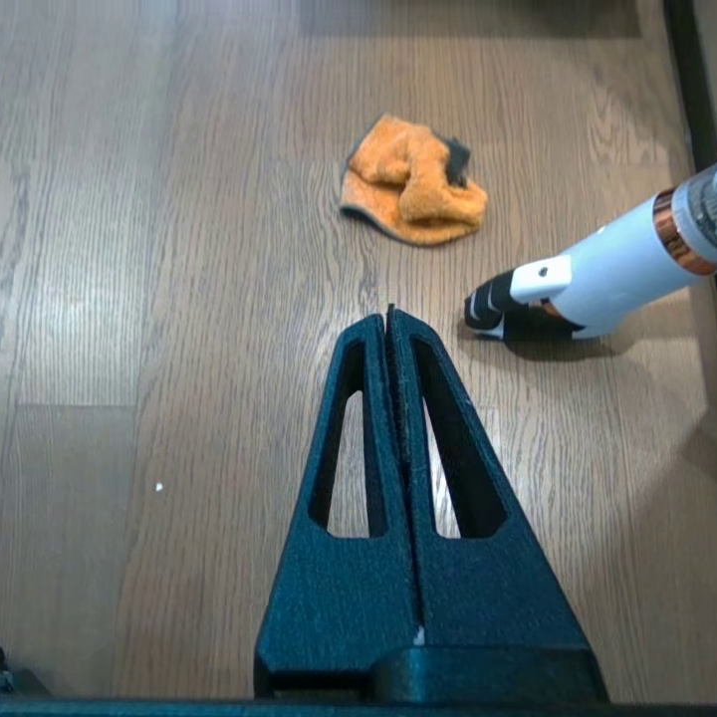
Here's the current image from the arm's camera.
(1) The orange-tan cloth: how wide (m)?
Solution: 0.119 m
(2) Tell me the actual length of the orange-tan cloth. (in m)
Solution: 0.170 m
